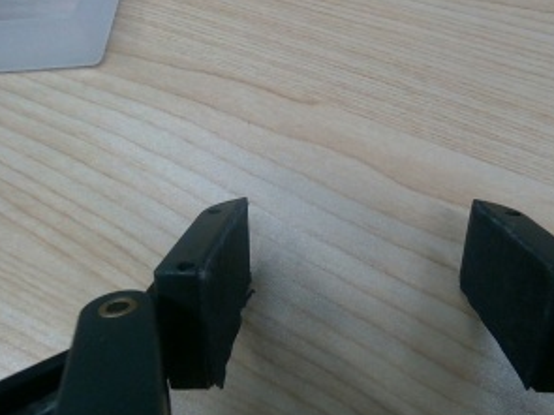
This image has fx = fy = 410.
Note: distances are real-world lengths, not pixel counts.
Q: Based on this photo, what's the distance between the spot at (509, 158) and the spot at (113, 243)?
A: 0.120 metres.
Q: Which of the spot at (0, 171) and the spot at (130, 276) is at the greater distance from the camera?
A: The spot at (0, 171).
Q: Let me know whether the spot at (301, 117) is farther from the camera than 0.07 metres. Yes or no?
A: Yes.
Q: What's the distance to the spot at (449, 149) from the camera position?
A: 0.125 metres.
